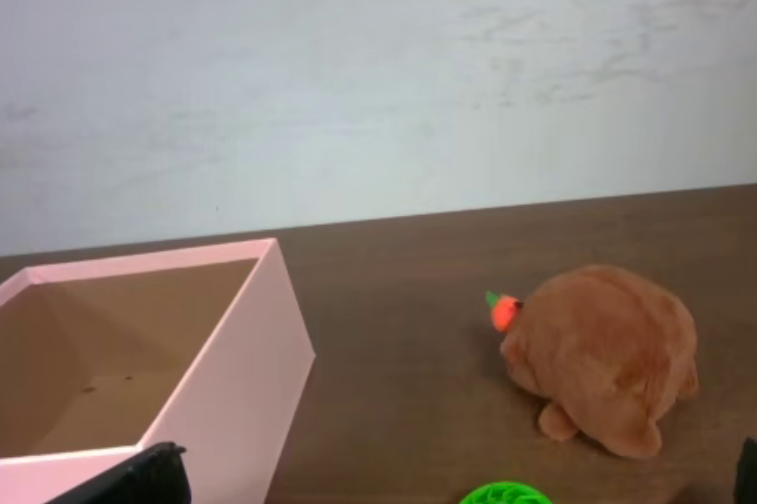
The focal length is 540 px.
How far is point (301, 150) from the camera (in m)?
0.614
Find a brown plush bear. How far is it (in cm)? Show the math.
Location: (598, 348)
Edges: (578, 270), (631, 456)
Size in the image = √((631 - 578)² + (456 - 270)²) = 193 px
Physical size ≈ 10.4 cm
Depth = focal length × physical size / size in the image = 540 × 10.4 / 193 = 29.1 cm
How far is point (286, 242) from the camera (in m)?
0.621
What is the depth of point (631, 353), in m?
0.277
